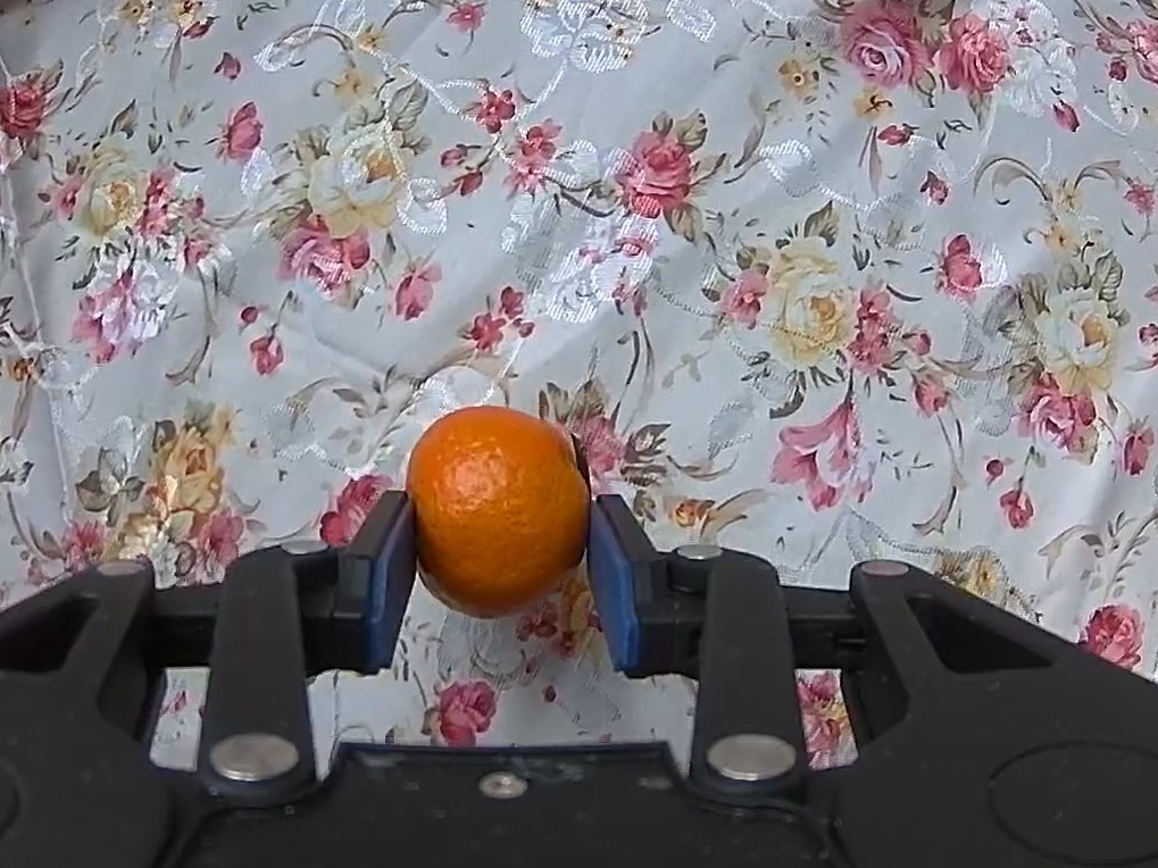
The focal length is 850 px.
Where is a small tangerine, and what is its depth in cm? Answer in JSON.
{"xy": [500, 511], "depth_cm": 13.0}
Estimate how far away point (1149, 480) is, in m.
0.186
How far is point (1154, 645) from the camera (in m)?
0.175
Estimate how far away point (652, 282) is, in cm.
20.9
